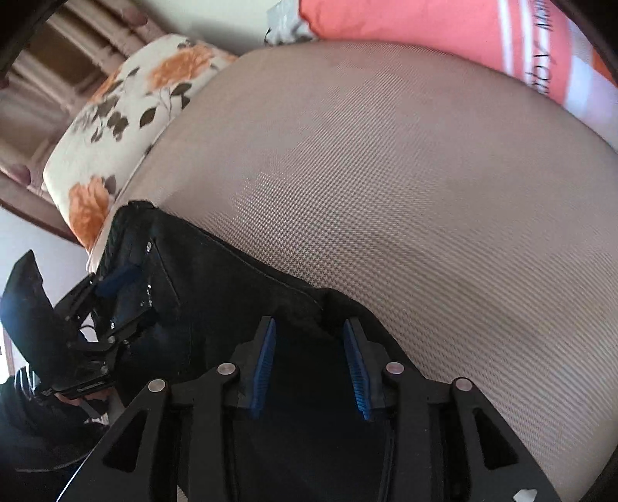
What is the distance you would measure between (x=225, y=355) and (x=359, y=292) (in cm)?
9.2

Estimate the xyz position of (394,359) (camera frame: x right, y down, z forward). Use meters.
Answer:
(0.042, 0.048, 0.105)

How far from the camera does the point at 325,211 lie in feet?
0.516

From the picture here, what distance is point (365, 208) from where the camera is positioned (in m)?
0.147

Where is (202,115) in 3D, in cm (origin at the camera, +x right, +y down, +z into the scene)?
(-17.3, -24.2, 31.1)

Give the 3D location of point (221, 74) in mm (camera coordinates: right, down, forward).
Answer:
(-190, -409, 375)

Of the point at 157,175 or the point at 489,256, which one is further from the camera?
the point at 157,175

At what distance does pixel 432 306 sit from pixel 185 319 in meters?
0.162

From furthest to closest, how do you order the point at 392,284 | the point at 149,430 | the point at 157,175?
the point at 157,175
the point at 392,284
the point at 149,430

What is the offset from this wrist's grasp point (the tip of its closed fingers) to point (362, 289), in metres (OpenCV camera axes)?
(0.030, -0.021, 0.003)

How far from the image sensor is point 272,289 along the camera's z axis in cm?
13.7

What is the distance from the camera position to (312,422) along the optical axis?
0.358 feet

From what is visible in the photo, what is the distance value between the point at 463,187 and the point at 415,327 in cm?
9.2

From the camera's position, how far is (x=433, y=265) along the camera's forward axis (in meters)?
0.119

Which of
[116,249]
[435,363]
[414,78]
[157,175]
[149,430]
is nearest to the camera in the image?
[149,430]

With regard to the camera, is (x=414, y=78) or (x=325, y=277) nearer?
(x=325, y=277)

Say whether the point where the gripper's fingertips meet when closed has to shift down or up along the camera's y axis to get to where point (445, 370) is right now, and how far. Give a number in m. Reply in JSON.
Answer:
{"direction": "down", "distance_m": 0.020}

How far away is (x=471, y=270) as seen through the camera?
109 mm

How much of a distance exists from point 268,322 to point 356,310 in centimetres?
4.4

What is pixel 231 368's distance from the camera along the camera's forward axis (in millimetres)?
77

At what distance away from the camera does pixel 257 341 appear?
9.4cm

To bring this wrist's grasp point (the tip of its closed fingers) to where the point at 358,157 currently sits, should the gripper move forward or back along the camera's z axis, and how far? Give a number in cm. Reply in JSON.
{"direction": "forward", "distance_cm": 3.2}

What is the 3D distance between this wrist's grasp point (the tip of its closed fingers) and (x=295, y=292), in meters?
0.021

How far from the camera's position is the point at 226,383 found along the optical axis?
69 millimetres

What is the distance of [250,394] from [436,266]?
0.365ft

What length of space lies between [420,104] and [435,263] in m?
0.142

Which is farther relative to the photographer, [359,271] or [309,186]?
[309,186]
